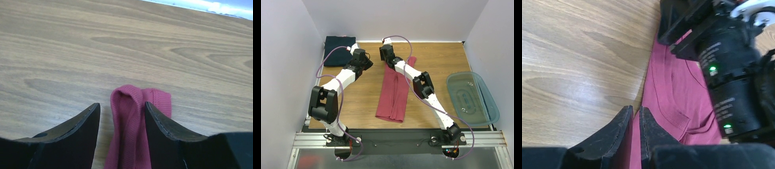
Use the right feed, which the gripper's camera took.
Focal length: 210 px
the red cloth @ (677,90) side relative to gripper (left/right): Right
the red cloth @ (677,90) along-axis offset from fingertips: 5.2in
